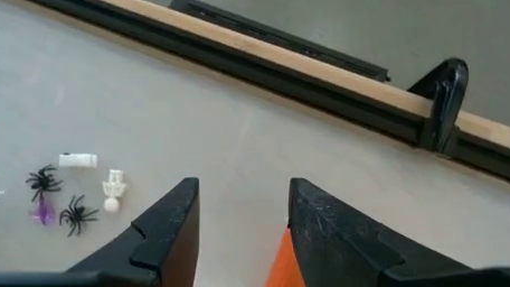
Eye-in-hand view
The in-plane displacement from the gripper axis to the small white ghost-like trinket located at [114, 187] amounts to 9.9 cm left and 9.2 cm down.
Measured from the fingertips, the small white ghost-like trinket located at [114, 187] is 22.2 cm away.
